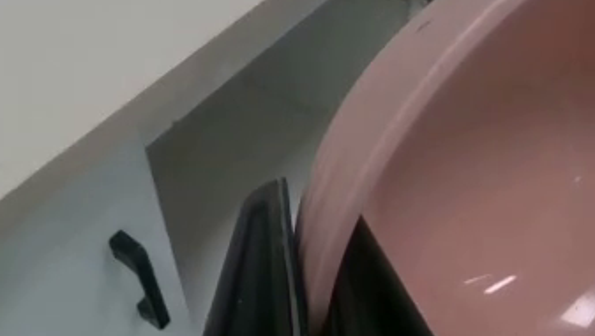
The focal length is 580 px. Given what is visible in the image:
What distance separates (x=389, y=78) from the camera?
0.098m

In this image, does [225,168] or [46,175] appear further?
[225,168]

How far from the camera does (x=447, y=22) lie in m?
0.094

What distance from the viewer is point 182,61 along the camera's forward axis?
0.303 metres

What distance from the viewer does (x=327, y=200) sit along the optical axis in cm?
9.3

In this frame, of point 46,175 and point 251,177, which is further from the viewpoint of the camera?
point 251,177

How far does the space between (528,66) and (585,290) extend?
0.068 m

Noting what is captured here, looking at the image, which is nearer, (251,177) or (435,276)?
(435,276)

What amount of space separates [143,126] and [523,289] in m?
0.229

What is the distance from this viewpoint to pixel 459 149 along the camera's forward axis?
0.146 metres

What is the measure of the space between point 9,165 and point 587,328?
227mm

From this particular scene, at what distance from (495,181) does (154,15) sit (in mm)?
242

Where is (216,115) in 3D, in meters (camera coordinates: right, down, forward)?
(-0.119, -0.074, 0.836)

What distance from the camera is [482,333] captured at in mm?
157

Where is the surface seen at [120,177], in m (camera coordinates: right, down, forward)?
(-0.101, 0.006, 0.323)

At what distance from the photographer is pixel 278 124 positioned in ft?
2.736

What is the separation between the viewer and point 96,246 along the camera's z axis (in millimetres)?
332
